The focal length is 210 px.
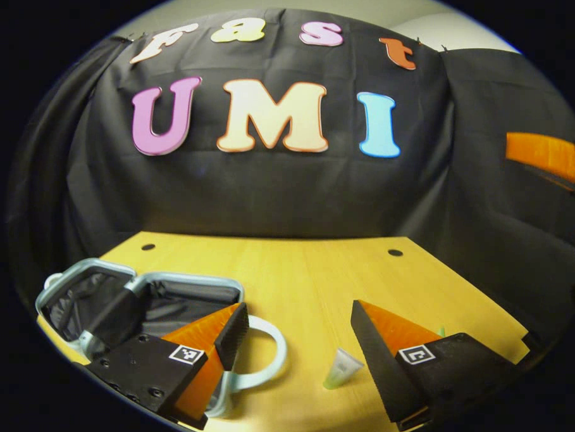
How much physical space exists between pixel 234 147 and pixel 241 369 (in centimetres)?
62.9

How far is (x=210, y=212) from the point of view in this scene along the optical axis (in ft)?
2.22

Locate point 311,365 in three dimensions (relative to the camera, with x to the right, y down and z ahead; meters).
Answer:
(0.031, 0.258, 0.226)

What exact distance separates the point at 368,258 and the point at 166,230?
0.75 metres

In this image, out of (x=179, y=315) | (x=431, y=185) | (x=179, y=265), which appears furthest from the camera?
(x=431, y=185)

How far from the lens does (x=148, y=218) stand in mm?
684

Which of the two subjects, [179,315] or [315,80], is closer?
[179,315]

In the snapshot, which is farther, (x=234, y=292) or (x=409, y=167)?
(x=409, y=167)

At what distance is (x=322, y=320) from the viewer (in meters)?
0.33

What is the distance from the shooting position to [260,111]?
53.9cm

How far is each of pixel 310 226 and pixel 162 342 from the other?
0.66 metres

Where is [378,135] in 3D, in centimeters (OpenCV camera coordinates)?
(30.4, -31.5, 58.9)

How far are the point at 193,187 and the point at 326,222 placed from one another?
48.1cm

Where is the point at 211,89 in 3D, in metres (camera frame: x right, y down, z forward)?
(-0.253, -0.459, 0.498)

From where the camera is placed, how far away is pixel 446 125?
21.48 inches

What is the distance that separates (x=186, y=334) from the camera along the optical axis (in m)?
0.09

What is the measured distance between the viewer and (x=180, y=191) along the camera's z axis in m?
0.64

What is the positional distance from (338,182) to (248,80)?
1.588 feet

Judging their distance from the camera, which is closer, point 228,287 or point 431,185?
point 228,287

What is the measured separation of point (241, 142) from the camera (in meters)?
0.58

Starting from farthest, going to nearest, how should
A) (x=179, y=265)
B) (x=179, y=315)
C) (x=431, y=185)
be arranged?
(x=431, y=185), (x=179, y=265), (x=179, y=315)

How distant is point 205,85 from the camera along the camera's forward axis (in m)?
0.49

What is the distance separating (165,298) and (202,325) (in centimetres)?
31.9
